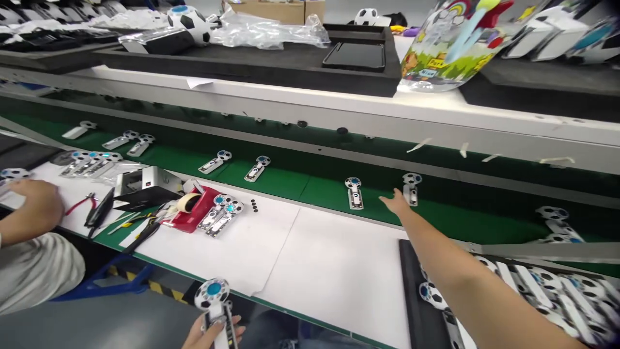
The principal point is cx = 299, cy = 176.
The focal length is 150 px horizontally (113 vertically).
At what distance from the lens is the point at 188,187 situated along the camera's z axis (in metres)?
0.679

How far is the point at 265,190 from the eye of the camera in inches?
26.48

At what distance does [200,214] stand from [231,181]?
0.225m

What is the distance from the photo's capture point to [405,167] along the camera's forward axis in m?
0.760

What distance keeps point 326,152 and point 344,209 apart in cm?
40.9

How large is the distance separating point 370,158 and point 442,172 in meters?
0.348

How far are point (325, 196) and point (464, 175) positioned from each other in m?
0.770

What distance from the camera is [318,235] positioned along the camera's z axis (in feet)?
1.728

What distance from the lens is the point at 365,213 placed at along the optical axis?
1.928ft

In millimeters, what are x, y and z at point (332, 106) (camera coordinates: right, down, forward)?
(41, -115, 190)

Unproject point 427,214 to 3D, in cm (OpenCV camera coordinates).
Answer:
(56.0, 22.8, 67.1)

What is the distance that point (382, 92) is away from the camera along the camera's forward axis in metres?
0.175

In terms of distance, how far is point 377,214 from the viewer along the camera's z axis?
58.6 cm

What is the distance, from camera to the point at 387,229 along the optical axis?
1.790ft

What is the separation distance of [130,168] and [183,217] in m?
0.513

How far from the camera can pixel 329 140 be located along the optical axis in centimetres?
113.9

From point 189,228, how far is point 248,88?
60.2 cm

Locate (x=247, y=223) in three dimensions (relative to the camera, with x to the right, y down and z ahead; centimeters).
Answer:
(-19.4, 23.5, 56.2)
